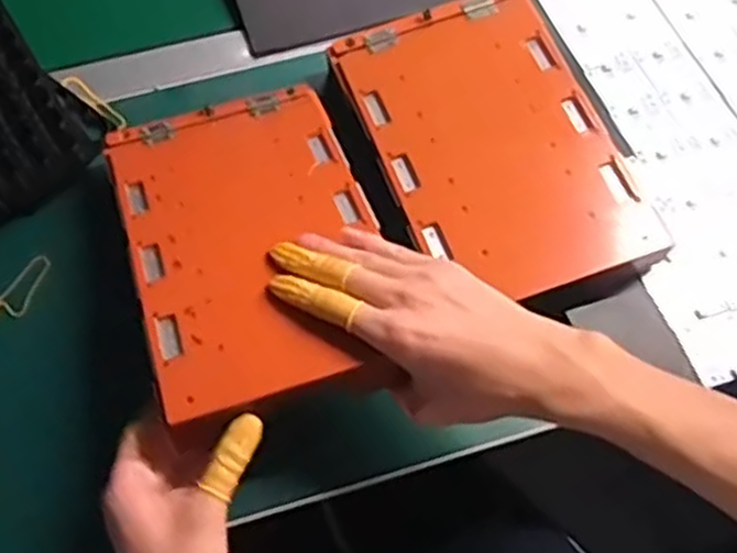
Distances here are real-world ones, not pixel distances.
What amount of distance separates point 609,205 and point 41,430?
16.56 inches

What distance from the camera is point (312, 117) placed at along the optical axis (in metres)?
0.600

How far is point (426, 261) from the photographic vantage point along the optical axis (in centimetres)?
49.7

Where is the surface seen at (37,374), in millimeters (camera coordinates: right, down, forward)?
(-233, 68, 558)

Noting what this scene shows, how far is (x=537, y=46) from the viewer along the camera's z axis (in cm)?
63.0

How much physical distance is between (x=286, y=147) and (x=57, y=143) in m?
0.177

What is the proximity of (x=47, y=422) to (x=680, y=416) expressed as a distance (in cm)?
39.2

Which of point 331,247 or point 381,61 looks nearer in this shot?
point 331,247

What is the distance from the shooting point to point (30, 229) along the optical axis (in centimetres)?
58.4

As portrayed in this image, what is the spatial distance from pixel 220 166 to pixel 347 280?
5.96 inches

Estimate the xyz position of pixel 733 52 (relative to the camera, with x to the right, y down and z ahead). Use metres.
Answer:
(0.299, -0.188, 0.687)

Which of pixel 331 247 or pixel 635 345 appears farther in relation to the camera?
pixel 635 345

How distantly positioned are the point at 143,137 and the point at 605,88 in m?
0.372

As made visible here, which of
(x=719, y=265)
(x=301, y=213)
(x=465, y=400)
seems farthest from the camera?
(x=719, y=265)

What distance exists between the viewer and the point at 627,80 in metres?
0.671

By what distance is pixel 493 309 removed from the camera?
0.475 metres

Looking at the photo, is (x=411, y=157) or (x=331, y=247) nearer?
(x=331, y=247)

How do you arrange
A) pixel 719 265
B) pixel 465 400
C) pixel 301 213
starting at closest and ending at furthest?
pixel 465 400 → pixel 301 213 → pixel 719 265

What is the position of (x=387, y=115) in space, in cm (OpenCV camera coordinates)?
(1.4, -12.4, 61.2)

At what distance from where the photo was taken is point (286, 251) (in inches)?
20.23

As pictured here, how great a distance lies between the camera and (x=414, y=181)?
1.947 ft

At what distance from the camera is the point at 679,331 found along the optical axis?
594mm

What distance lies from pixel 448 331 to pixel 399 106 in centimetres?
22.0
